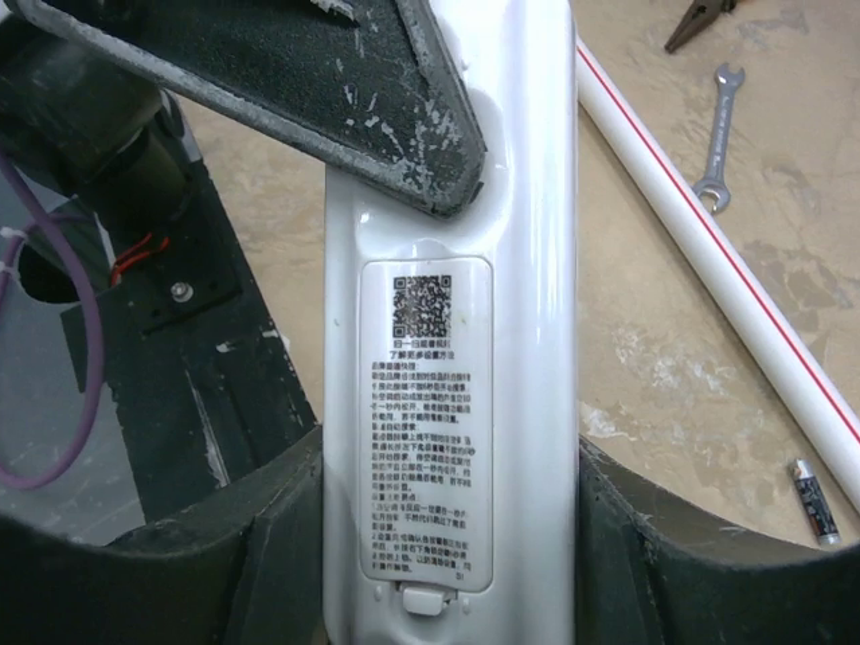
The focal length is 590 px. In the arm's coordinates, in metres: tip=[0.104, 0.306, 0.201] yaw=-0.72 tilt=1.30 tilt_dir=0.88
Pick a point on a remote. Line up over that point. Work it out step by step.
Remote: pixel (534, 336)
Spot straight below the gripper: (448, 433)
Offset right in the picture ~ 0.021 m
Offset up in the picture ~ 0.001 m
Picture right, in the arm's axes = (cos(yaw), sin(yaw)) = (cos(-0.72), sin(-0.72)) = (0.752, -0.659)
Picture up, in the arm's axes = (-sin(yaw), cos(yaw)) = (0.659, 0.752)
Move = offset right * picture right + offset up * picture up = 0.021 * (0.752, -0.659) + 0.001 * (0.659, 0.752) = (0.016, -0.013) m
Target = tip + move = (0.104, 0.306) + (0.016, -0.013) = (0.120, 0.293) m
Length of the move = sqrt(0.016**2 + (-0.013)**2) = 0.021 m
Lined up already (within 0.02 m)? 0.021 >= 0.02, so no
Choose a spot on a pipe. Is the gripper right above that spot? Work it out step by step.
Pipe: pixel (735, 278)
Spot straight below the gripper: (448, 433)
Offset right in the picture ~ 0.147 m
Offset up in the picture ~ 0.134 m
Picture right, in the arm's axes = (cos(yaw), sin(yaw)) = (cos(-0.72), sin(-0.72)) = (0.752, -0.659)
Picture up, in the arm's axes = (-sin(yaw), cos(yaw)) = (0.659, 0.752)
Move = offset right * picture right + offset up * picture up = 0.147 * (0.752, -0.659) + 0.134 * (0.659, 0.752) = (0.199, 0.004) m
Target = tip + move = (0.104, 0.306) + (0.199, 0.004) = (0.303, 0.310) m
Length of the move = sqrt(0.199**2 + 0.004**2) = 0.199 m
Lined up (within 0.02 m)? 0.199 >= 0.02, so no
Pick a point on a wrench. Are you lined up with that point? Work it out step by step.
Wrench: pixel (720, 135)
Spot straight below the gripper: (448, 433)
Offset right in the picture ~ 0.171 m
Offset up in the picture ~ 0.263 m
Picture right, in the arm's axes = (cos(yaw), sin(yaw)) = (cos(-0.72), sin(-0.72)) = (0.752, -0.659)
Picture up, in the arm's axes = (-sin(yaw), cos(yaw)) = (0.659, 0.752)
Move = offset right * picture right + offset up * picture up = 0.171 * (0.752, -0.659) + 0.263 * (0.659, 0.752) = (0.302, 0.085) m
Target = tip + move = (0.104, 0.306) + (0.302, 0.085) = (0.406, 0.391) m
Length of the move = sqrt(0.302**2 + 0.085**2) = 0.314 m
Lined up (within 0.02 m)? 0.314 >= 0.02, so no
